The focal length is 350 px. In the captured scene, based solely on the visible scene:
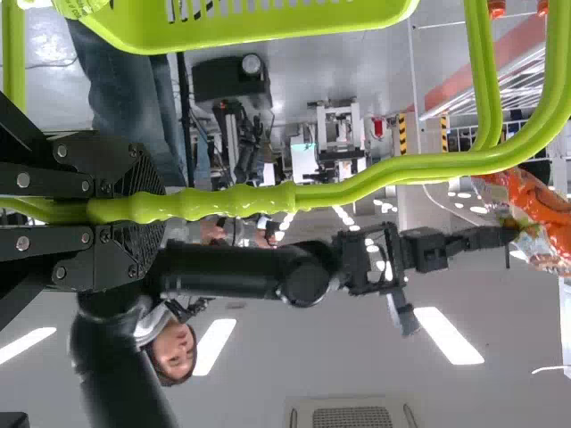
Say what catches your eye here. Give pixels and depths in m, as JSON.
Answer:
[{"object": "basket", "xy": [268, 36], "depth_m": 0.361}]

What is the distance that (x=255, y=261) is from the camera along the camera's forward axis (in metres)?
0.495

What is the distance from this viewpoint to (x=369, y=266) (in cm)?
51.9

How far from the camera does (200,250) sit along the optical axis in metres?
0.499

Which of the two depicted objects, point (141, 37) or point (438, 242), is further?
point (438, 242)

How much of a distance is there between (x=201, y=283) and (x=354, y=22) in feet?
1.204

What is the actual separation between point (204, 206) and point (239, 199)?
0.016m

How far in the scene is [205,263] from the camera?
1.596 feet

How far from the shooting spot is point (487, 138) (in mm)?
223

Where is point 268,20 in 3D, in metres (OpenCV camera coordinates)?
(-0.017, -0.194, 0.356)

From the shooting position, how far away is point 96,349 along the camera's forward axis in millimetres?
439

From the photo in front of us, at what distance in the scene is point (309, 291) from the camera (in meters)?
0.479

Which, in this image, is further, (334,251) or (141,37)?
(334,251)

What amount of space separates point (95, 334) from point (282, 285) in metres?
0.245

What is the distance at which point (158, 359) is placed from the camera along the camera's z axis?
1.198 meters

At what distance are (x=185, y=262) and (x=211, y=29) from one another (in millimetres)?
294

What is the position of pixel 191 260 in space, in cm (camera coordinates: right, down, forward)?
(-13.0, 7.0, 48.6)
